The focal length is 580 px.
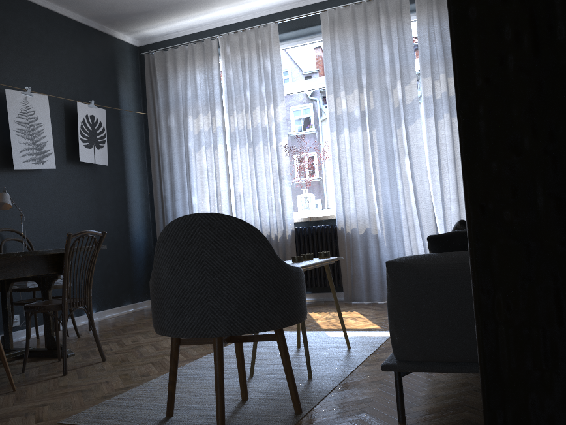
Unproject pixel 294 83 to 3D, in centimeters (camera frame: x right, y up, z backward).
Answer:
(12, 135, -605)

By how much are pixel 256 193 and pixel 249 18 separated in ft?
6.03

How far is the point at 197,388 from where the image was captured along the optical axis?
2.76 meters

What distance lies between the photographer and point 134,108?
642cm

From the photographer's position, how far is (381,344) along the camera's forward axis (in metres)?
3.44

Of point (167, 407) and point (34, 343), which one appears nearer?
point (167, 407)

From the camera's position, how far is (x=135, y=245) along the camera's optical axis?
6.23m

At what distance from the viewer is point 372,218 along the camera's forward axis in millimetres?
5312

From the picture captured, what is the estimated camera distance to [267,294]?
2.15 meters

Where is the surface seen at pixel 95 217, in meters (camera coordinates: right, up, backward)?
(-1.85, -0.05, -5.68)

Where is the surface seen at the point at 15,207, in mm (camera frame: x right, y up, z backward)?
(-2235, 44, -4784)

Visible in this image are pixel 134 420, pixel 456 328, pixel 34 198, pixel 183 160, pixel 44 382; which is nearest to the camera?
pixel 456 328

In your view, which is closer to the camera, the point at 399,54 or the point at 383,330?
the point at 383,330

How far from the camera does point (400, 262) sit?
6.65 feet

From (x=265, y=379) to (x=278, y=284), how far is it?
2.78 ft

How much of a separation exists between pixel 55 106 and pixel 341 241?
2.94 meters

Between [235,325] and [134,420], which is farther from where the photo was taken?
[134,420]

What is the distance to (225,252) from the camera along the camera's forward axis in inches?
82.0

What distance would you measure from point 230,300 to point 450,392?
3.37 feet

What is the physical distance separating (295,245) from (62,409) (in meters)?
3.40

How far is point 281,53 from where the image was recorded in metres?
6.14

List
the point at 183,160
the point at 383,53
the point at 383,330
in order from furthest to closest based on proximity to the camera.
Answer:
the point at 183,160
the point at 383,53
the point at 383,330

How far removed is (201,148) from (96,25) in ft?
5.39
